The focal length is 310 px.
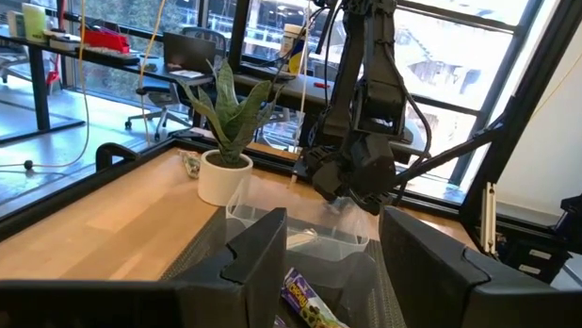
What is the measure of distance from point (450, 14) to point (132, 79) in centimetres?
346.4

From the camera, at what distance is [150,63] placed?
6.628 feet

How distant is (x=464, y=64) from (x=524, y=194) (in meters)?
1.503

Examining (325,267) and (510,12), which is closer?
(325,267)

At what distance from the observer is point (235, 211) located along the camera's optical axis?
1.702 feet

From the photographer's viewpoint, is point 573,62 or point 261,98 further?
point 573,62

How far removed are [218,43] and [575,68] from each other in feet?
10.407

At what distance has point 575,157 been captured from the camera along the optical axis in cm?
292.4

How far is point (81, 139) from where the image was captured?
2.673 metres

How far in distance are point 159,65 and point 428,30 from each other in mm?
2621

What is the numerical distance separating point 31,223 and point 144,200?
15.2 cm

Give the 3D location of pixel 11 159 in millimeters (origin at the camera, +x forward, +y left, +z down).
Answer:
(2134, 1945, -29)

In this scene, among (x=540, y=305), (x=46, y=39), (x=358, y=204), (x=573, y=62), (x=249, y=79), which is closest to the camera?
(x=540, y=305)

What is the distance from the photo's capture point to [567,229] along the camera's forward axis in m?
0.688

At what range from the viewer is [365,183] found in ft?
1.503

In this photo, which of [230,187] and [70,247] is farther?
[230,187]

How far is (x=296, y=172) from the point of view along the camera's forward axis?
2.417ft

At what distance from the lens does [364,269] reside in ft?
1.324

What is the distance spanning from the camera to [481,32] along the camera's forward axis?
9.985 feet

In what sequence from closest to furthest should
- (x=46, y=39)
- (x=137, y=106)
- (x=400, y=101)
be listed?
(x=400, y=101)
(x=46, y=39)
(x=137, y=106)

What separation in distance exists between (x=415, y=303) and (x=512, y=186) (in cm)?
383.2

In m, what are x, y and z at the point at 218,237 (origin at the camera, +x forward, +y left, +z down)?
(0.477, 0.114, 0.116)

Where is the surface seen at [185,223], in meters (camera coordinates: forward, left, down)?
(0.493, 0.169, 0.097)
